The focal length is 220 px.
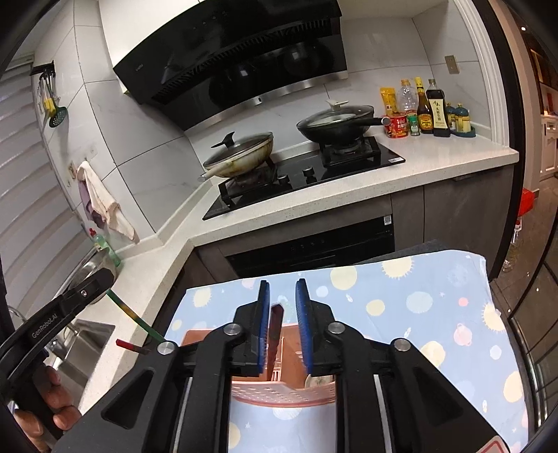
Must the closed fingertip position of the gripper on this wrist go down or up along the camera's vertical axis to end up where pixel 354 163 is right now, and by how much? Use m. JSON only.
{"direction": "up", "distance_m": 0.287}

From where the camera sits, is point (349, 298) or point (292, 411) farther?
point (349, 298)

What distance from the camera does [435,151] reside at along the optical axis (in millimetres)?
592

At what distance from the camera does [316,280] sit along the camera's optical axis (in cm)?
41.4

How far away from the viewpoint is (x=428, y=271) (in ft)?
1.088

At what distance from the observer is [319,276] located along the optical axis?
1.362ft

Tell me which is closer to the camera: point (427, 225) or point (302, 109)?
point (427, 225)

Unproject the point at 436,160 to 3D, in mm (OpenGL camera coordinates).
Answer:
(505, 238, -538)

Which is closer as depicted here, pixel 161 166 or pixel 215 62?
pixel 215 62

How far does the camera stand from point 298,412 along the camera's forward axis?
0.229 m

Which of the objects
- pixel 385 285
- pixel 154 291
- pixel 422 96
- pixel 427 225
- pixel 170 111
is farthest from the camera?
pixel 170 111

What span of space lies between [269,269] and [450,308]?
0.608 metres

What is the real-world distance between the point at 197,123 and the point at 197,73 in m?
0.320

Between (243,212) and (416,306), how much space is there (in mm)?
574

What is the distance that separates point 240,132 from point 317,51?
581 millimetres

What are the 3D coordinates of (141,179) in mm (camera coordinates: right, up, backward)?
(-537, 209, -691)

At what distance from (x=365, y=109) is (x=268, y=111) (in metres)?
0.510

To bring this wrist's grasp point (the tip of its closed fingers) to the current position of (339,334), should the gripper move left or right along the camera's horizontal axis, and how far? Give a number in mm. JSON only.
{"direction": "right", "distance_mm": 21}

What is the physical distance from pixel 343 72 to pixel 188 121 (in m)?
0.800

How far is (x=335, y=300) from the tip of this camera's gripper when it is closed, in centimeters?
27.7

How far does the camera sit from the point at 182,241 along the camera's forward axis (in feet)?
2.302

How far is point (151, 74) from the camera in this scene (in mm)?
566

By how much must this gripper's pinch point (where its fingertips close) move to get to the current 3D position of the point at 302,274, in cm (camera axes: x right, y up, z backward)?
(4.4, -4.6, -30.3)

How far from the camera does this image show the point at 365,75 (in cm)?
80.7

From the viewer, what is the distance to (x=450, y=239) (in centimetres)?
64.0

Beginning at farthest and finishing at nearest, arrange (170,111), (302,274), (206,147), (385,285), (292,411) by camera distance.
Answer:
(206,147)
(170,111)
(302,274)
(385,285)
(292,411)

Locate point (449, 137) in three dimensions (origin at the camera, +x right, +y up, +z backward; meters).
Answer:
(0.733, 0.417, -0.649)
